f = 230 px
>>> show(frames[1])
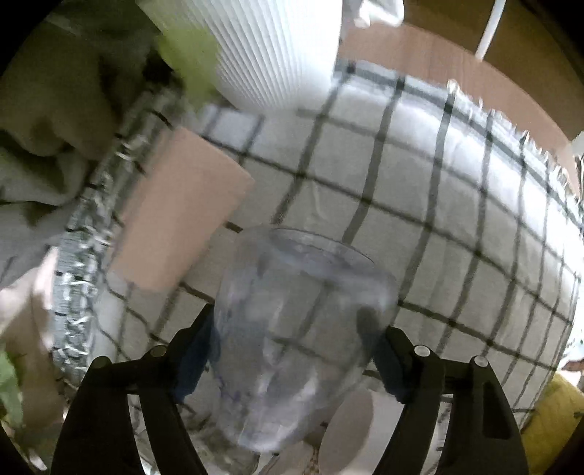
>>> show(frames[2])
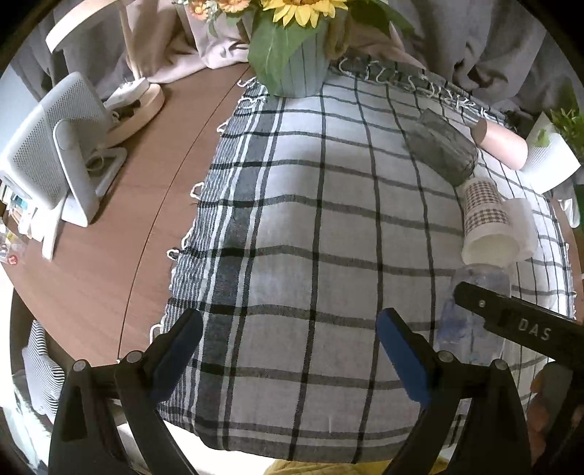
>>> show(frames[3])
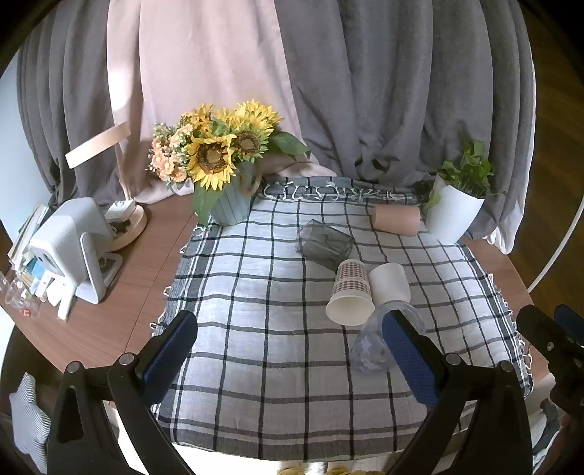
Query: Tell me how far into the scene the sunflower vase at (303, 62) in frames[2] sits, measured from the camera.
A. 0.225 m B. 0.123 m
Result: A.
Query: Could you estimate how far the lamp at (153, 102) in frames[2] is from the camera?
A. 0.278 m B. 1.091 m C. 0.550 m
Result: A.
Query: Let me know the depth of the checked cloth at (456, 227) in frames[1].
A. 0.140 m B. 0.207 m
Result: A.
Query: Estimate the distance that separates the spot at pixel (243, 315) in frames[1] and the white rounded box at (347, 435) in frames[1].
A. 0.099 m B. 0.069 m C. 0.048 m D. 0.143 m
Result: A.
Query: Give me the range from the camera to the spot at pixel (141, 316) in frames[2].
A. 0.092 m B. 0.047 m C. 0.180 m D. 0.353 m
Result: C.
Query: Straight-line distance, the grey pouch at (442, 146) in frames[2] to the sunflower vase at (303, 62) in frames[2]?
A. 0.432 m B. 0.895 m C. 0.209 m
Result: C.
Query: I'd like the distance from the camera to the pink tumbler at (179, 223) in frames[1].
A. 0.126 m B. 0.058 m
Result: A.
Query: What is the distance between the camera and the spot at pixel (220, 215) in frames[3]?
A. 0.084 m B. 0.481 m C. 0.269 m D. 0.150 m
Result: B.
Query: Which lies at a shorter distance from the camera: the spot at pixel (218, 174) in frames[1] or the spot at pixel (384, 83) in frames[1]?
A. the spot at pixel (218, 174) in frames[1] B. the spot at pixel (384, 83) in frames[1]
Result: A.
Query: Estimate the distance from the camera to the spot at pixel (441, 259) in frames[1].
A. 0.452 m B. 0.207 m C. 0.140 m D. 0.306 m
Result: C.
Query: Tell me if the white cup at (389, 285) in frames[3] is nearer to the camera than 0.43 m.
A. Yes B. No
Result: A.
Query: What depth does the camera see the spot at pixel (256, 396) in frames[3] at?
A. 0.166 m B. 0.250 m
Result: B.
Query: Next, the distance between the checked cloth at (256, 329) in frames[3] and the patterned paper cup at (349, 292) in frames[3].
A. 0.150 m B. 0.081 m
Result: A.
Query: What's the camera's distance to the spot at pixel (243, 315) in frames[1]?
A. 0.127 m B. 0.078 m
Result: B.
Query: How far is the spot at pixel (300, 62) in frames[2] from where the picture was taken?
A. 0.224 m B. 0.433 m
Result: A.
